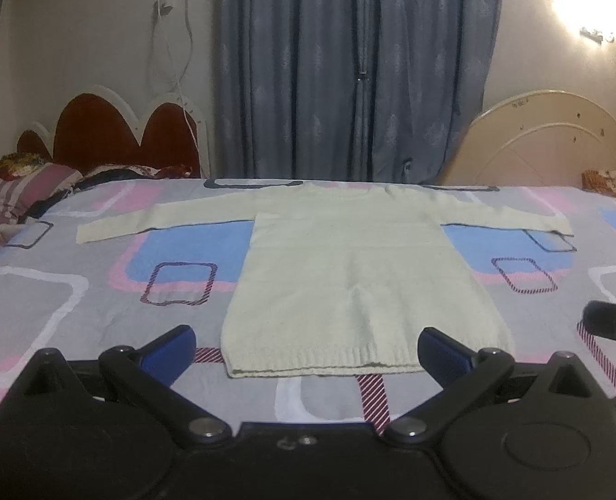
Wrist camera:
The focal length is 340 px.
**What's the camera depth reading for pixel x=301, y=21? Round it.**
About 1.3 m.

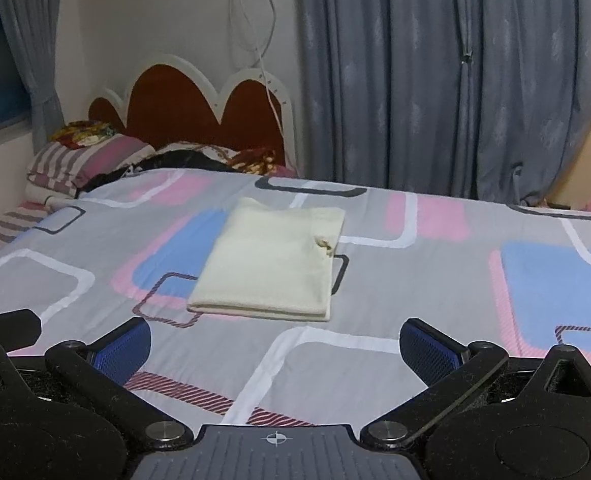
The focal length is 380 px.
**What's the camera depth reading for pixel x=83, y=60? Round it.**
About 2.0 m.

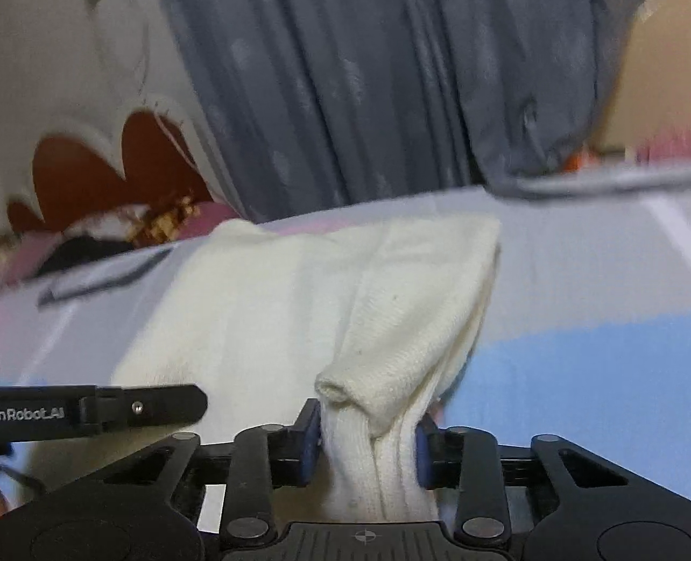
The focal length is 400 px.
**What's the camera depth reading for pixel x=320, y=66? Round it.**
About 1.0 m.

